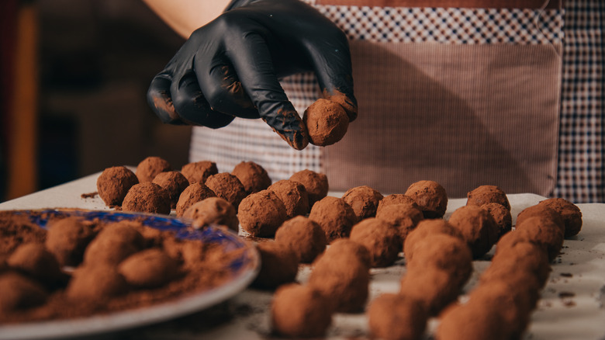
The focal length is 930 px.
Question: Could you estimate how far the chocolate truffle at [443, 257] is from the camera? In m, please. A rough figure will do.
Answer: 0.42 m.

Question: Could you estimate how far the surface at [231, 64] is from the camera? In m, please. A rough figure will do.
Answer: 0.56 m.

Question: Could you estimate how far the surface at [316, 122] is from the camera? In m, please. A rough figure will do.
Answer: 0.52 m.

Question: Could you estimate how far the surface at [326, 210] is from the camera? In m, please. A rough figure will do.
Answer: 0.49 m.

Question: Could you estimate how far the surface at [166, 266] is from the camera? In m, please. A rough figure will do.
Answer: 0.39 m.

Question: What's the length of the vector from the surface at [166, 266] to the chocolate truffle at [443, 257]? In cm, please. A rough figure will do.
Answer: 12 cm.

